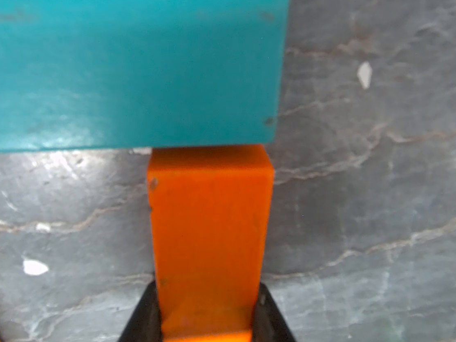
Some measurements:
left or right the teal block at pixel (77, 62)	left
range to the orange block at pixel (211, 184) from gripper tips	2.0 inches
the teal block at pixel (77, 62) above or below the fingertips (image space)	above
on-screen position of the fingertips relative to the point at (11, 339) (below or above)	above
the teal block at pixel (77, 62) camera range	2.0 inches
